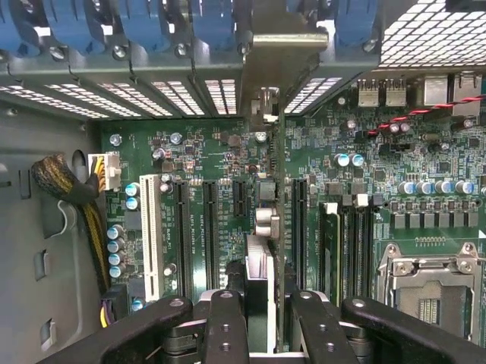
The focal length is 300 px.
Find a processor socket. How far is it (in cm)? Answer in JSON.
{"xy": [436, 288], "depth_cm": 21.1}
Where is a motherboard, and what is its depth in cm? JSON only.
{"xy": [385, 216], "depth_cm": 21.0}
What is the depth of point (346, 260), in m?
0.209
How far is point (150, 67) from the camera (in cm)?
9.8
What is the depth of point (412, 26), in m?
0.115
